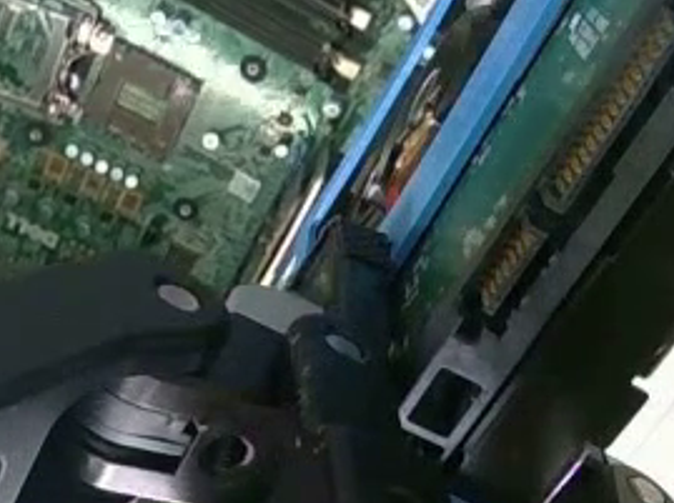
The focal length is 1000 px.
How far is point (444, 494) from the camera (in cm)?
9.5
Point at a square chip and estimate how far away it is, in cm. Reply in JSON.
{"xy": [144, 98], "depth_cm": 44.2}
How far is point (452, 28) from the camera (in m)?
0.194
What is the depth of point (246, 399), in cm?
11.4
